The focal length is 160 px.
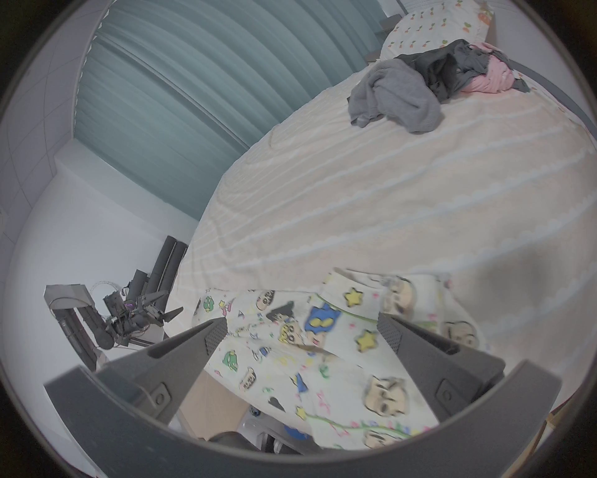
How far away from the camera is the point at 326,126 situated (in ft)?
1.588

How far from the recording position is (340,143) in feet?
1.265

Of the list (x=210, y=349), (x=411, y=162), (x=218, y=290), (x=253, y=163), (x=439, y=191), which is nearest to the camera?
(x=210, y=349)

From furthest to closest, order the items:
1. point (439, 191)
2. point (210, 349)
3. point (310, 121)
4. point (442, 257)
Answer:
1. point (310, 121)
2. point (439, 191)
3. point (442, 257)
4. point (210, 349)

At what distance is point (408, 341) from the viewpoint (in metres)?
0.060

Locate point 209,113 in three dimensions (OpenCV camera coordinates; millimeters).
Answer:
(-824, -1169, 1133)

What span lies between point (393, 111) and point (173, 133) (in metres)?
1.989

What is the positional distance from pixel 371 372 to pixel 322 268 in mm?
160

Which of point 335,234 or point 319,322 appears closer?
point 319,322

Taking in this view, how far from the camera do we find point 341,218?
27.1 cm

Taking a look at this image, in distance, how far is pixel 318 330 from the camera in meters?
0.169

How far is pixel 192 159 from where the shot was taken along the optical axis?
59.50 inches

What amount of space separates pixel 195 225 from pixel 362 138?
9.013 feet

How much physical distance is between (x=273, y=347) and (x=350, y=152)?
411 millimetres

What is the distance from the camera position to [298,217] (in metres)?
0.346

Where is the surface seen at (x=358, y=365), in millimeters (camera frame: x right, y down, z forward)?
(58, 121, 125)

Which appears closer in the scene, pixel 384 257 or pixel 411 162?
pixel 384 257

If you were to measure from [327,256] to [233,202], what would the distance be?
0.642 meters

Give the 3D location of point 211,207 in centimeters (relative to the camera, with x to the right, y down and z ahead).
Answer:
(-62.4, -23.3, 106.6)

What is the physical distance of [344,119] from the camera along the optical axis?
43.8 cm

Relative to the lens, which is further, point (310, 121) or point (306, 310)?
point (310, 121)

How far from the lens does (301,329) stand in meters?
0.185

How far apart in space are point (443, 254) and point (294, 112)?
4.074ft
